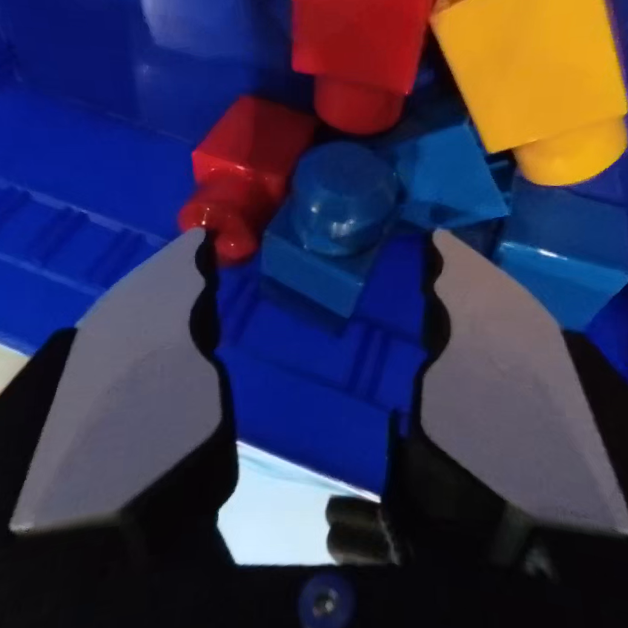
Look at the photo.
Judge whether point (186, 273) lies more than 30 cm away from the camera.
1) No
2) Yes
1

